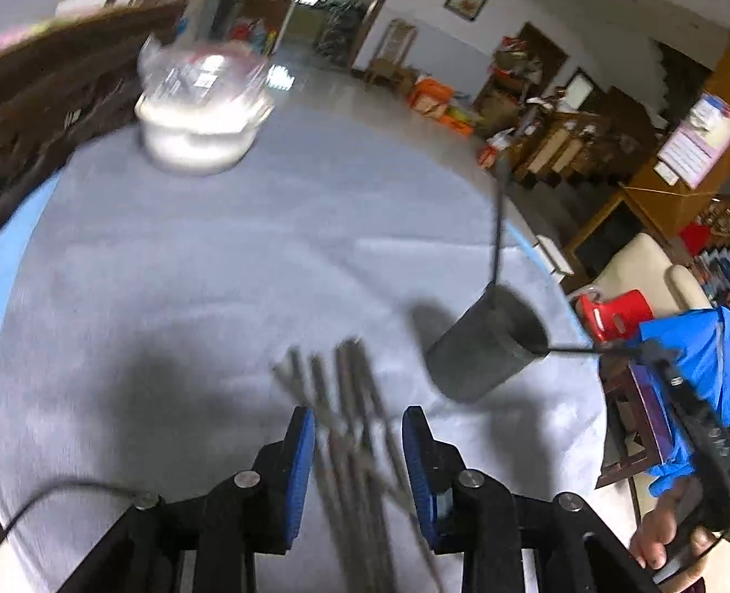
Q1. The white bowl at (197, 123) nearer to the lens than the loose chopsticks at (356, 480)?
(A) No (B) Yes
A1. (A)

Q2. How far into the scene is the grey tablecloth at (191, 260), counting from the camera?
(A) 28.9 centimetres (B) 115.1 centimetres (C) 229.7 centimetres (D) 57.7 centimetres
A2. (A)

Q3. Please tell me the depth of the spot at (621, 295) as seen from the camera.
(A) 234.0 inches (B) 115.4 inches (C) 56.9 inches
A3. (C)

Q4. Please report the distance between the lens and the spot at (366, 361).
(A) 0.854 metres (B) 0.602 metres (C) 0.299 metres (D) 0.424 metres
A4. (C)

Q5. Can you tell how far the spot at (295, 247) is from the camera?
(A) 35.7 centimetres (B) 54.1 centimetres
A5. (A)

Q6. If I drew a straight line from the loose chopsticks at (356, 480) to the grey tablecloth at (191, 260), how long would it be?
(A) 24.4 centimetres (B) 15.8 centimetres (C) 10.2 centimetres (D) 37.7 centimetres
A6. (A)

